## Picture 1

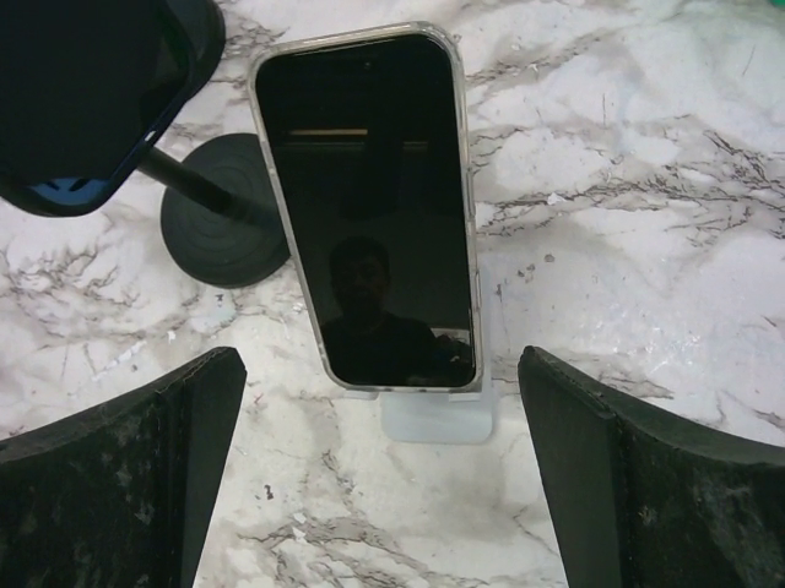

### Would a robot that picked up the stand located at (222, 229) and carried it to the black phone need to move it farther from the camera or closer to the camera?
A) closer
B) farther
A

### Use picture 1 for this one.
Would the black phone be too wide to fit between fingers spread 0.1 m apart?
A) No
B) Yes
A

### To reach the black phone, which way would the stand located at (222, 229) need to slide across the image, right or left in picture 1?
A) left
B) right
B

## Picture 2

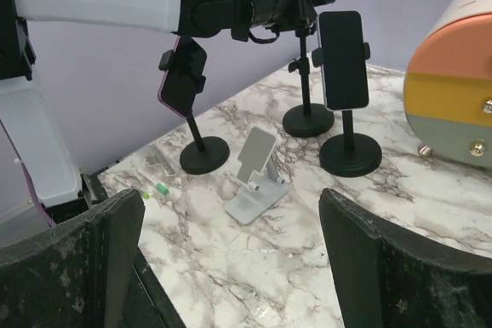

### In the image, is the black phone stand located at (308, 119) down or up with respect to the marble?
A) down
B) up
B

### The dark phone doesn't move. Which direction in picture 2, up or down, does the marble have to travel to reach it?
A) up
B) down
A

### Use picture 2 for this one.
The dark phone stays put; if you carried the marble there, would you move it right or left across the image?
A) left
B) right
B

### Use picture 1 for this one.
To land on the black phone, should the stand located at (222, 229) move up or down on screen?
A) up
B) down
A

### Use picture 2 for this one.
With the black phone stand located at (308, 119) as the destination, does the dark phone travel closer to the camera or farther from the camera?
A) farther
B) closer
A

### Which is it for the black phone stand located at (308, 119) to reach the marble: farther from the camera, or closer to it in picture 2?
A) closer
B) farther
A

